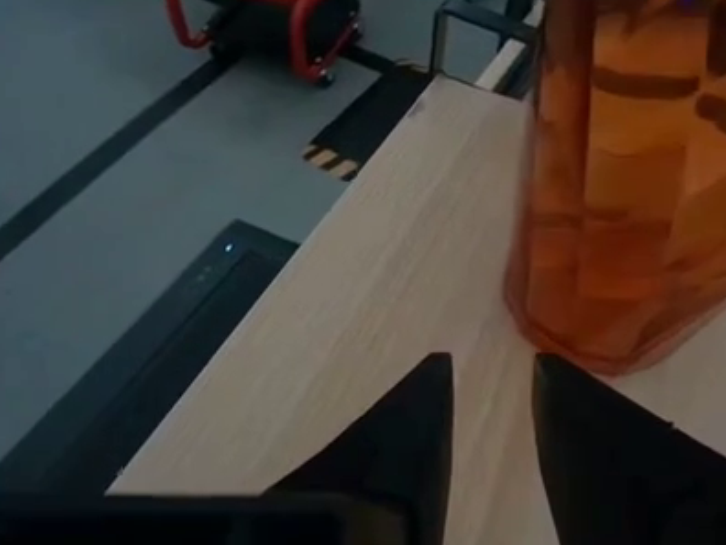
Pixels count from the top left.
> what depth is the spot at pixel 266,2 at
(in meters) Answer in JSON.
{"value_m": 1.634}
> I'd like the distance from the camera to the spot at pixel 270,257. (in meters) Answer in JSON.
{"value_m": 0.803}
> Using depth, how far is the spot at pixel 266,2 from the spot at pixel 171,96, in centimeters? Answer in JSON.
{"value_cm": 37.2}
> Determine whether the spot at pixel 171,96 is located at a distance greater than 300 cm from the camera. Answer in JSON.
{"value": false}
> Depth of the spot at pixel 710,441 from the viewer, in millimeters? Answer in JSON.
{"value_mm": 157}
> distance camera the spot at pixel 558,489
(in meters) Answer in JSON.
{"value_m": 0.087}
